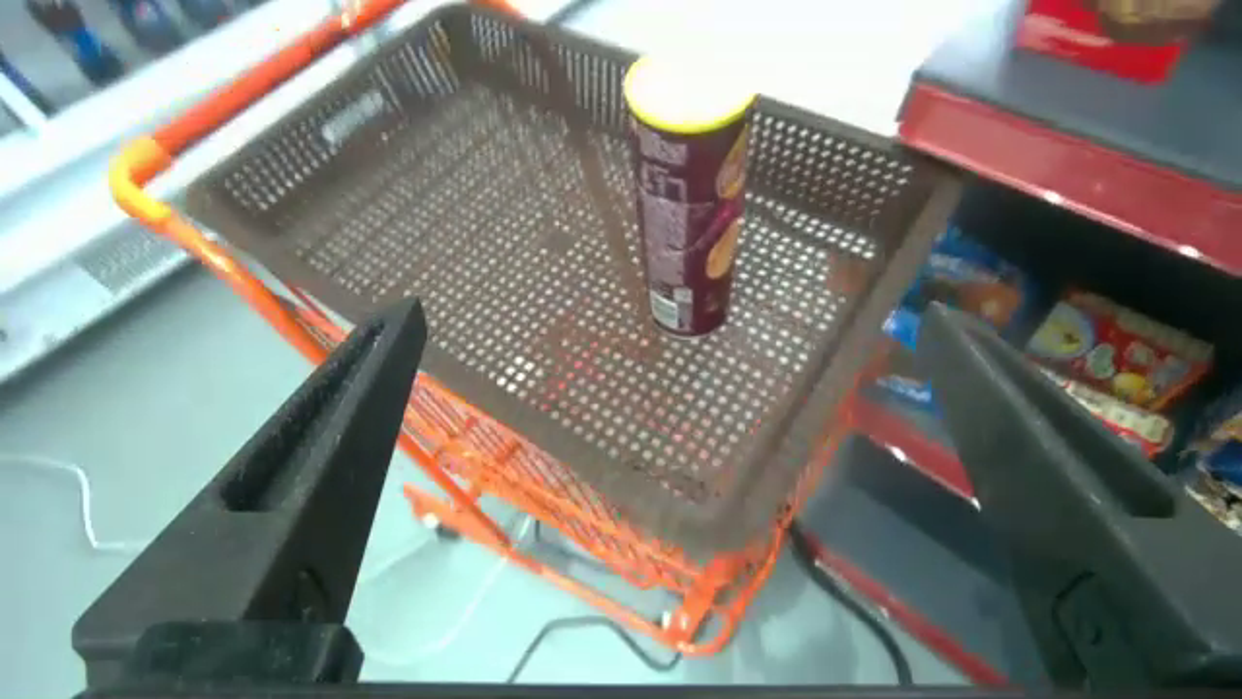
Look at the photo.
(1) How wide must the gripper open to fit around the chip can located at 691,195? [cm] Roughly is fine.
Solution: about 6 centimetres
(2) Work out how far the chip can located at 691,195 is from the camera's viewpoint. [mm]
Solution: about 360 millimetres
